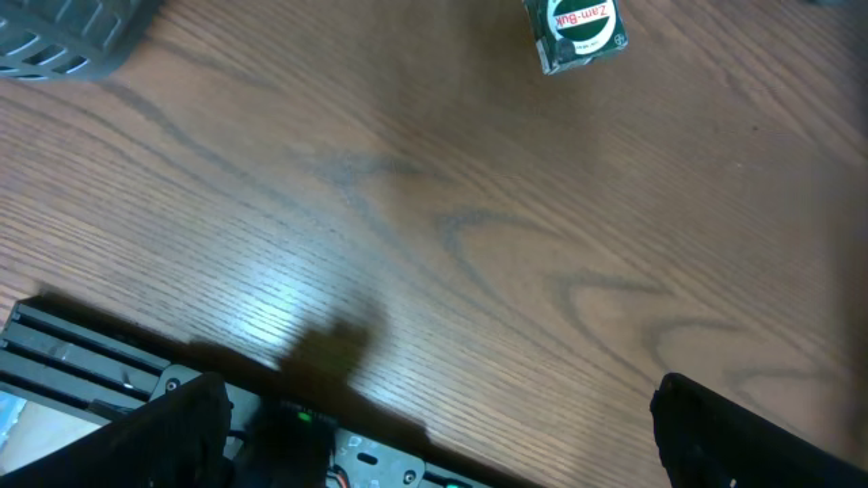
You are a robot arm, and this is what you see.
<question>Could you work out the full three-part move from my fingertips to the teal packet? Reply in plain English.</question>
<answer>That's 4.2 inches right, 2.7 inches up and 11.3 inches forward.</answer>
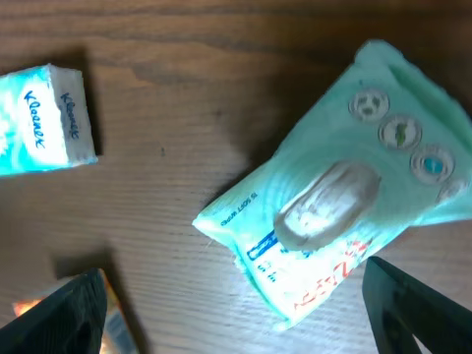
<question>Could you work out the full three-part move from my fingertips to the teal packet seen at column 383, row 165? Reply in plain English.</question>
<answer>That's 2.3 inches right, 1.0 inches up and 1.4 inches forward.</answer>
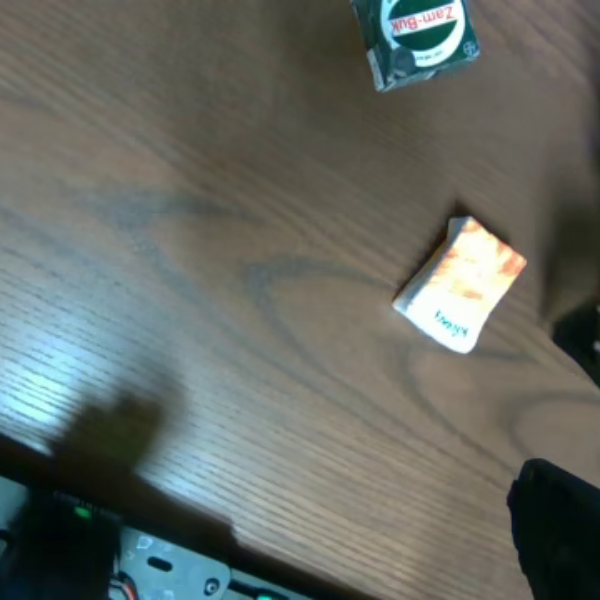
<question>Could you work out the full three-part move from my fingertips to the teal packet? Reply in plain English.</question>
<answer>That's 4.2 inches right, 2.7 inches up and 11.3 inches forward.</answer>
